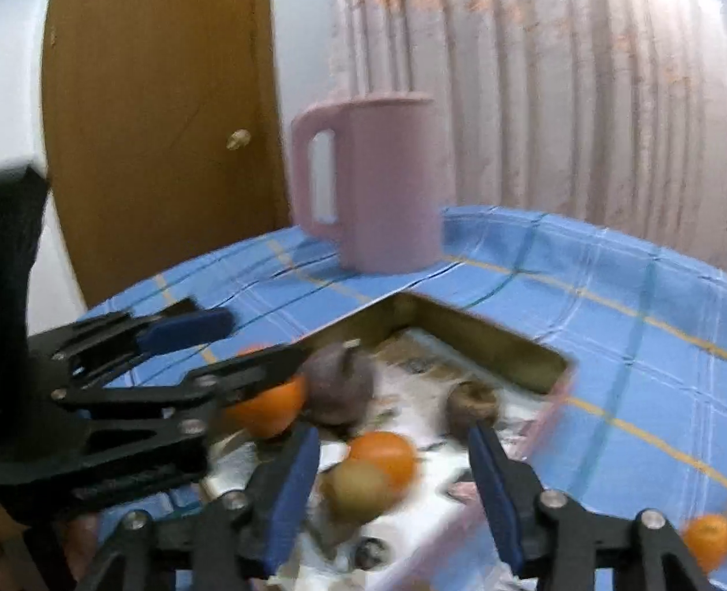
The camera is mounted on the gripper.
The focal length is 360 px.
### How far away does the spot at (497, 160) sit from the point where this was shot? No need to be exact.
987 millimetres

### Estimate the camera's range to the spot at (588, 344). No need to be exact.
257 millimetres

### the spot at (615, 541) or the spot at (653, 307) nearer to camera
The spot at (615, 541)

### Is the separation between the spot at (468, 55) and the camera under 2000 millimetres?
Yes

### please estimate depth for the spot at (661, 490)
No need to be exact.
123 millimetres

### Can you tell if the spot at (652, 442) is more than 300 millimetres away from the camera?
No

